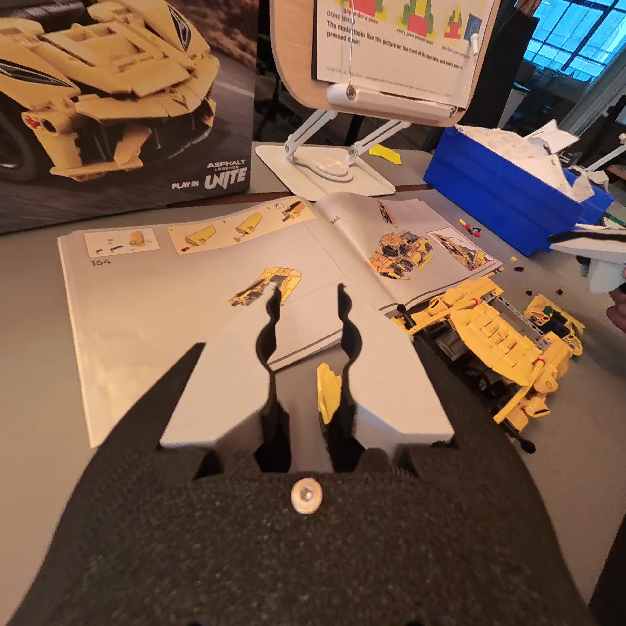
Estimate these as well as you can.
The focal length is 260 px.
Input: Okay, how far behind the spot at pixel (2, 173) does the spot at pixel (96, 209) sit? (in inches) Digits only.
Output: 2.2
Input: Okay, how far behind the spot at pixel (305, 381) does the spot at pixel (212, 238) sit? (in inches) Digits only.
Output: 2.6
Input: Okay, how far behind the spot at pixel (334, 464) does the spot at pixel (268, 225) sit? (in inches) Digits only.
Output: 4.7
Input: At what distance from the camera does the spot at pixel (608, 266) appear? (in inches) Digits only.
Output: 11.3
Input: Say how far the spot at pixel (334, 464) is from the spot at pixel (268, 225). (in inches) Digits only.
Output: 9.5
